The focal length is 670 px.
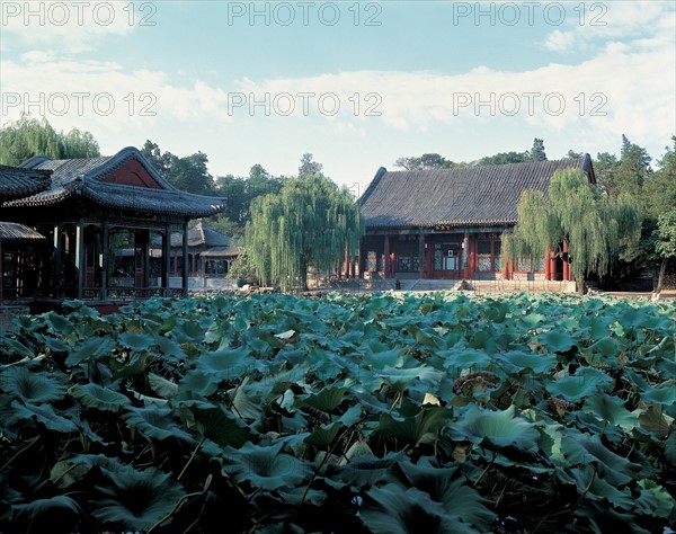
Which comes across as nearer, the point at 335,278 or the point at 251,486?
the point at 251,486

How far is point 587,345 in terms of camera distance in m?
3.55

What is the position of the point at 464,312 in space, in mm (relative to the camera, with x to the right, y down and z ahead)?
(934, 336, 4930)

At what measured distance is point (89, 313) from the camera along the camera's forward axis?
4.09 meters

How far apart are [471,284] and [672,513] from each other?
989 inches

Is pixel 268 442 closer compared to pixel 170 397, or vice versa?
pixel 268 442

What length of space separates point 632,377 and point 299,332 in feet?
6.08

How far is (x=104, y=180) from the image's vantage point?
17219 millimetres

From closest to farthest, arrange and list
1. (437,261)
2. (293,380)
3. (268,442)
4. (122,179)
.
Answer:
(268,442)
(293,380)
(122,179)
(437,261)

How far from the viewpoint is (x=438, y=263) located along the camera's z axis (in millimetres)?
29859

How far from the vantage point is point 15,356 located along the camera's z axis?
9.39 ft

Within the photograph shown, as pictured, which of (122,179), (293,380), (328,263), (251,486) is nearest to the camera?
(251,486)

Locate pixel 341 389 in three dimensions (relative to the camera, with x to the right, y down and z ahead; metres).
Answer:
(0.01, 0.27, 1.48)

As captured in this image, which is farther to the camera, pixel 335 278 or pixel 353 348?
pixel 335 278

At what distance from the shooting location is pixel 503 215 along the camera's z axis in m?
27.1

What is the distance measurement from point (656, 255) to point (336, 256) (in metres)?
11.3

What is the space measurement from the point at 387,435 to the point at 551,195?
23.6m

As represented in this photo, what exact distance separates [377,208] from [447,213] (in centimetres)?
368

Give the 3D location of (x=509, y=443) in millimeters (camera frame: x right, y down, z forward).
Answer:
(323, 331, 1256)

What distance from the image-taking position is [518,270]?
26.8 m

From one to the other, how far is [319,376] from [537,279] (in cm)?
2476

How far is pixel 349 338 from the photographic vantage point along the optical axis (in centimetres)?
329

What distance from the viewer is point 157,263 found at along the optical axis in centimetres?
3403
